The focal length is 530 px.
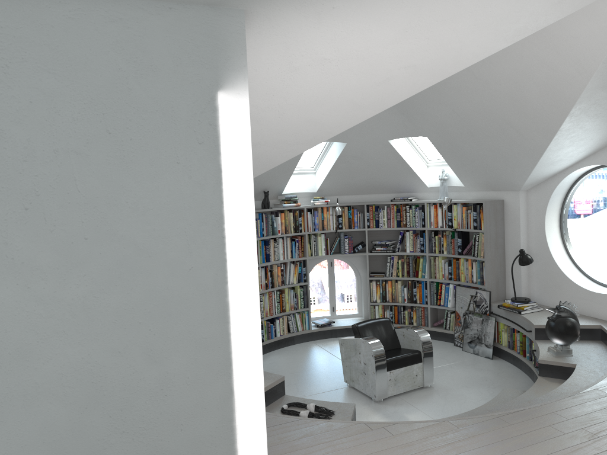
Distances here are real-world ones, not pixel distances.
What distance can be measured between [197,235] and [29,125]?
2.86 feet

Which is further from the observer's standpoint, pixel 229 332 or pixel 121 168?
pixel 229 332

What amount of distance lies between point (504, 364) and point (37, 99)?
20.4 feet

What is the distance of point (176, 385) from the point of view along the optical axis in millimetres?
2544

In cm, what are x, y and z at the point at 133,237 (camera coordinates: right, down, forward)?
(-79, 12, 244)

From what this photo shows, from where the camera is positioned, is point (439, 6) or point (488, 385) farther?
point (488, 385)

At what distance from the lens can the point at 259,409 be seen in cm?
272

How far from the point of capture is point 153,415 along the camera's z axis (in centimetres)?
251

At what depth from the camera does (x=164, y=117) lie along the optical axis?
247cm

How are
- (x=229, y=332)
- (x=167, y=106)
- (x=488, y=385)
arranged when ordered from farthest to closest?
(x=488, y=385) > (x=229, y=332) > (x=167, y=106)

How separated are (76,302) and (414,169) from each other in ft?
19.4

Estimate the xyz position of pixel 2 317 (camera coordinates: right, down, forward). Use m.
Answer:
(-1.28, 0.45, 2.24)

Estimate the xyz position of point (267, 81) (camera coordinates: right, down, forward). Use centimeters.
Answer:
(-22, -81, 325)

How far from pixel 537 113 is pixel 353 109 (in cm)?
218

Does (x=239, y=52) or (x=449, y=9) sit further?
(x=449, y=9)

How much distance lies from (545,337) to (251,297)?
4513 millimetres

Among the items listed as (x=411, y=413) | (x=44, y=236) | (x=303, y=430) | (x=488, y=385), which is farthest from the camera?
(x=488, y=385)

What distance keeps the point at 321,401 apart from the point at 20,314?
9.61 ft

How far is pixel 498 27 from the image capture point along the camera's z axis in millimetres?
3213

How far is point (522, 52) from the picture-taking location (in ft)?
14.0

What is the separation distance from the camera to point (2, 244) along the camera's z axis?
223cm

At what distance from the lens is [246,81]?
2.63m

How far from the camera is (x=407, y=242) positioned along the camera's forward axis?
7.91m
